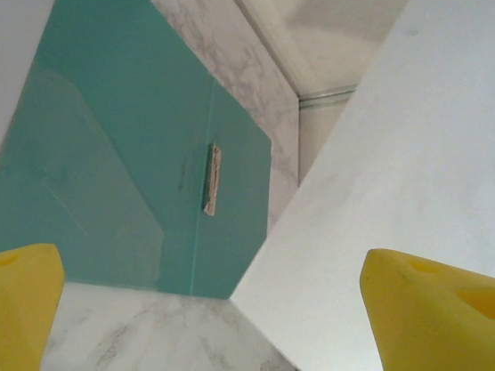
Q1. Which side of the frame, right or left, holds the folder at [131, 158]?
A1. left

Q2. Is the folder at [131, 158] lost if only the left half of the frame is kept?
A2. no

